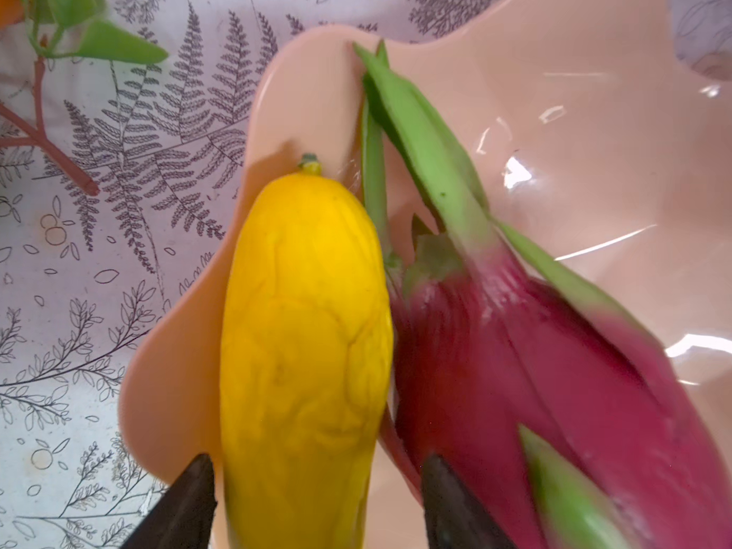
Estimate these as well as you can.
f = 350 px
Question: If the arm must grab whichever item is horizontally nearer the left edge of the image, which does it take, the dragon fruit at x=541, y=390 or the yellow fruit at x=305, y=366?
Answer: the yellow fruit

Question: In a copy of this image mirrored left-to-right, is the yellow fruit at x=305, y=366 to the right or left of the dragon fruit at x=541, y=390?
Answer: right

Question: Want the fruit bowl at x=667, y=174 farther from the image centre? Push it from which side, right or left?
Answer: left

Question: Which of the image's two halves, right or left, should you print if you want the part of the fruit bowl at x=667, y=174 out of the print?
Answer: left

